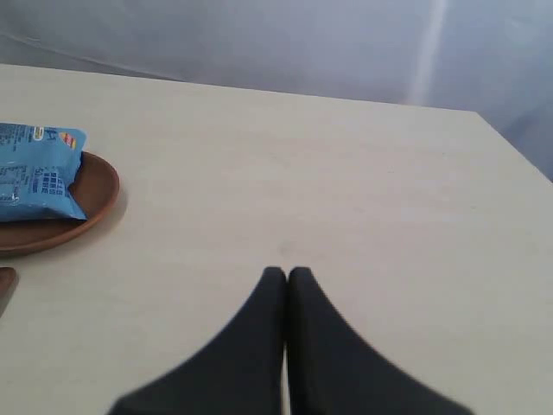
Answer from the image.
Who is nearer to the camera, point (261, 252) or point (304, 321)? point (304, 321)
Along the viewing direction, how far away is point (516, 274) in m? 0.397
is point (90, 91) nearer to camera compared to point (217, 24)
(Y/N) Y
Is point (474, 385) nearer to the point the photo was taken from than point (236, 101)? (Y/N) Y
